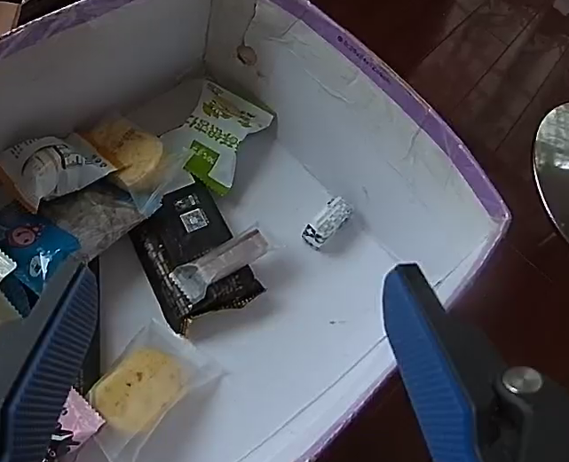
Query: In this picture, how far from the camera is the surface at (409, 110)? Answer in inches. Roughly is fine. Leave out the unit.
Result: 11
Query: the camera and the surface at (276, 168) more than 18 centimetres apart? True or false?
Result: true
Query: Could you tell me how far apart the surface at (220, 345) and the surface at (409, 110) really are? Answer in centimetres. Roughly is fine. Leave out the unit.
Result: 17
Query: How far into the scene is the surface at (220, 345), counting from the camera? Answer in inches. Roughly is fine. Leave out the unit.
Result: 13
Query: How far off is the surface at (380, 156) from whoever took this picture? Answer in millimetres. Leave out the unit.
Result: 323
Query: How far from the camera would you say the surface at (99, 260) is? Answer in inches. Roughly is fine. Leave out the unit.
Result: 13
